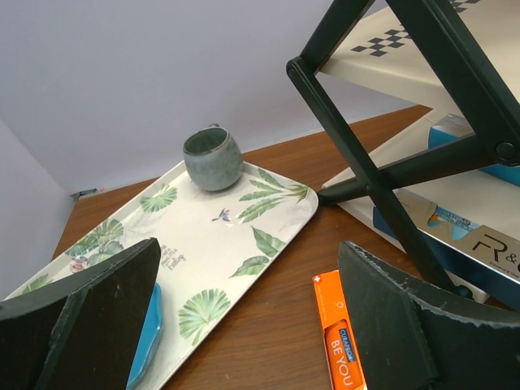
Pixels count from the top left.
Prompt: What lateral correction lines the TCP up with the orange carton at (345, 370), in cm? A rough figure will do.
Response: Looks like 8 cm to the right.

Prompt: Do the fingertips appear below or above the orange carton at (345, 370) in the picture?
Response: In the picture, the fingertips are above the orange carton at (345, 370).

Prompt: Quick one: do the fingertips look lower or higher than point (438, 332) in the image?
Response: In the image, the fingertips appear higher than point (438, 332).

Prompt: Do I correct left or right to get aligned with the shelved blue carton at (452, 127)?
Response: From what I can see, right.

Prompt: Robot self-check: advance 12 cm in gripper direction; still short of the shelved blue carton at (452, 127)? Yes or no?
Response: Yes.

